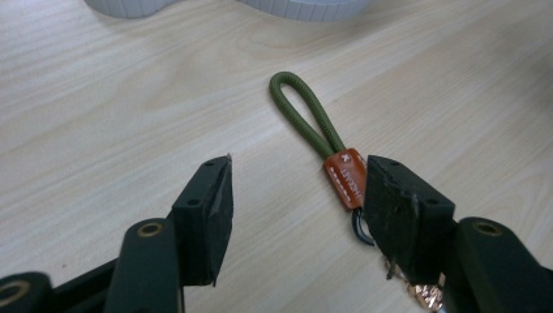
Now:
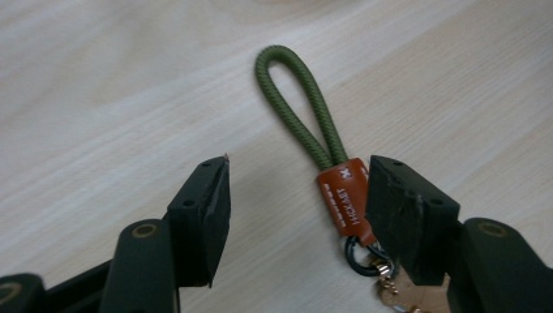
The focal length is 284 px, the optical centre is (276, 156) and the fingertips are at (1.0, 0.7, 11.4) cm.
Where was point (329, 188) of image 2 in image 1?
[333, 170]
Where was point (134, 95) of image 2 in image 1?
[177, 104]
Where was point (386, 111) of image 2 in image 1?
[371, 120]
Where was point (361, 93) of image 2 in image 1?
[351, 106]
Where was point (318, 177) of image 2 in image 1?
[324, 164]
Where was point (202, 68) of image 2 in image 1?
[229, 87]
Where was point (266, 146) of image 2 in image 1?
[280, 142]
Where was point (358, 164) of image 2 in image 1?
[354, 153]
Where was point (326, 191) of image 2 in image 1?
[332, 173]
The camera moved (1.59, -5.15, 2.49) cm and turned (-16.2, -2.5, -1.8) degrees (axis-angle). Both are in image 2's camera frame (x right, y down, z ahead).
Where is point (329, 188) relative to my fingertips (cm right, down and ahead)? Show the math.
Match in image 1: (333, 170)
Lens distortion: small
Corrected for the turn = (333, 170) rotated by (16.2, 2.5, 1.8) degrees = (349, 90)
Parallax in y = 90 - 188 = -98 px
Pixels from centre = 90 - 156 = -66 px
Depth = (focal length * move down - pixels from centre * move ahead) / parallax = (284 * (-5.15) - (-66) * 2.49) / (-98) = (-1462.6 - (-164.34)) / (-98) = -1298.26 / (-98) = 13.2 cm
Right of the camera = (x - centre x) * depth / focal length = (329 - 276) * 13.2 / 284 = 2.5 cm
Down from the camera = (y - centre y) * depth / focal length = (188 - 156) * 13.2 / 284 = 1.5 cm
Offset = (right, down, depth) - fingertips = (2.5, 1.5, 13.2) - (1.0, 0.7, 11.4) = (1.5, 0.8, 1.8) cm
Is that point where the fingertips would close? no
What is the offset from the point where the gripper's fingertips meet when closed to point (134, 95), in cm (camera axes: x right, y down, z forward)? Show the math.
Match in image 1: (177, 104)
Lens distortion: small
Corrected for the turn = (177, 104) rotated by (16.2, 2.5, 1.8) degrees = (185, 12)
Parallax in y = 12 - 95 = -83 px
Pixels from centre = 12 - 156 = -144 px
Depth = (focal length * move down - pixels from centre * move ahead) / parallax = (284 * (-5.15) - (-144) * 2.49) / (-83) = (-1462.6 - (-358.56)) / (-83) = -1104.04 / (-83) = 13.3 cm
Right of the camera = (x - centre x) * depth / focal length = (134 - 276) * 13.3 / 284 = -6.7 cm
Down from the camera = (y - centre y) * depth / focal length = (95 - 156) * 13.3 / 284 = -2.9 cm
Offset = (right, down, depth) - fingertips = (-6.7, -2.9, 13.3) - (1.0, 0.7, 11.4) = (-7.7, -3.6, 1.9) cm
Is that point where the fingertips would close? no
